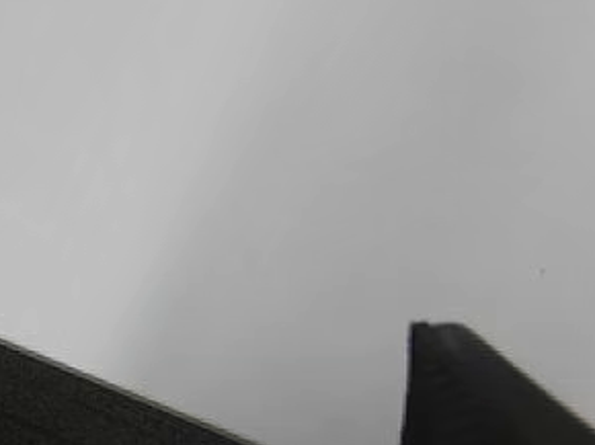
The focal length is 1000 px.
| pixel [148, 62] distance from viewpoint | 33.4 cm. |
| pixel [310, 380] distance from viewpoint | 31.3 cm. |
| pixel [403, 339]–pixel [310, 380] distance | 3.2 cm. |
| camera range to pixel [267, 382] | 31.1 cm. |
| pixel [403, 339] observed depth | 32.0 cm. |
